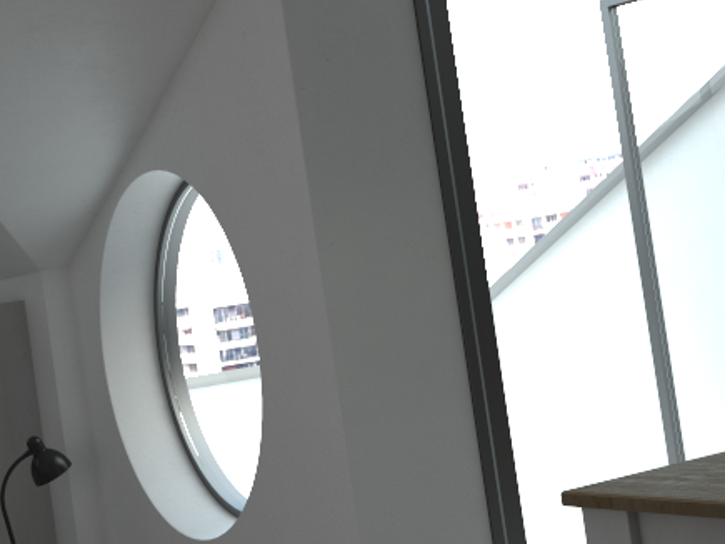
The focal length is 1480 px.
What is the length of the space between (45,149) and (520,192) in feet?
50.9

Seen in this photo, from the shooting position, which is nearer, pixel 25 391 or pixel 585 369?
pixel 25 391

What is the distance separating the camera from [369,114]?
16.2 ft

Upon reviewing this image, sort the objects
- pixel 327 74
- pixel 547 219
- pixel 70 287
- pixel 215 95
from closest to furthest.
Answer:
1. pixel 327 74
2. pixel 215 95
3. pixel 70 287
4. pixel 547 219

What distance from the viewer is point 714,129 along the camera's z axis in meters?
27.0

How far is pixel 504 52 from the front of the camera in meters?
20.8

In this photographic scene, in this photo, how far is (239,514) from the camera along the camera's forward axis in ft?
20.0

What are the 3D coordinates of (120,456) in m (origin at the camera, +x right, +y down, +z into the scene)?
(-1.05, 0.80, 6.42)

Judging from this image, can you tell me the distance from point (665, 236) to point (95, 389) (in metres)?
21.7

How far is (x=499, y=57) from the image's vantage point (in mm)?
20835

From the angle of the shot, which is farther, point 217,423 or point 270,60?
point 217,423

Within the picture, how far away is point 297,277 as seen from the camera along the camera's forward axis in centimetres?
492

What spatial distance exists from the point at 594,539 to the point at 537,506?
498 cm

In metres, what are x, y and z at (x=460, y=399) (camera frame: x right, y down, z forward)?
(0.33, 0.43, 5.04)

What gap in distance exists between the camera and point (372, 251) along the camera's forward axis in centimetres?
491

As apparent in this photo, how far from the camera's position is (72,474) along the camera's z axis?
6.63 m

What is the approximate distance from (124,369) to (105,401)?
0.16 metres

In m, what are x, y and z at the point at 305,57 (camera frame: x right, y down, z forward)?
(-0.19, -0.70, 4.84)

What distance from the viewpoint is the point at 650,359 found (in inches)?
320

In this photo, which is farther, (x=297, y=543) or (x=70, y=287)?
(x=70, y=287)

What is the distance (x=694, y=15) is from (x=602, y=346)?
30.8 m

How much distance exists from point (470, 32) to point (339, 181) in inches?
645

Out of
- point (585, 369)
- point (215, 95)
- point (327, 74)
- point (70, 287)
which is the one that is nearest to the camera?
point (327, 74)
